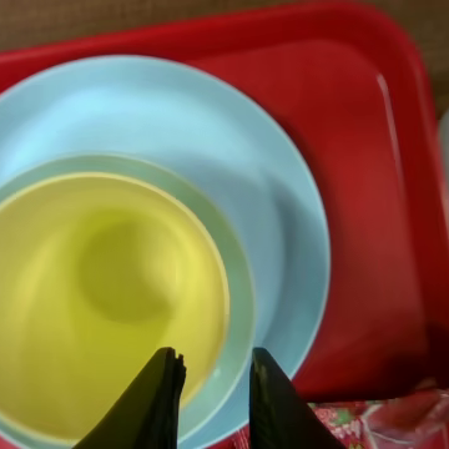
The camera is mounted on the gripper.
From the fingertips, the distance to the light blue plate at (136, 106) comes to 14.0 cm.
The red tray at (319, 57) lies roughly 17.6 cm from the fingertips.
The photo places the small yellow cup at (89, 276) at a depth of 17.7 cm.
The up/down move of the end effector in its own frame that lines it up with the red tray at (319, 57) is 5.8 cm up.
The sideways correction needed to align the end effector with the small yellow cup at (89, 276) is 5.5 cm to the left.
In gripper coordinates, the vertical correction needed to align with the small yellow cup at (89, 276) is 2.5 cm down.
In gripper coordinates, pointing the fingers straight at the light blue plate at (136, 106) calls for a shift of 3.8 cm to the left and 3.8 cm up.
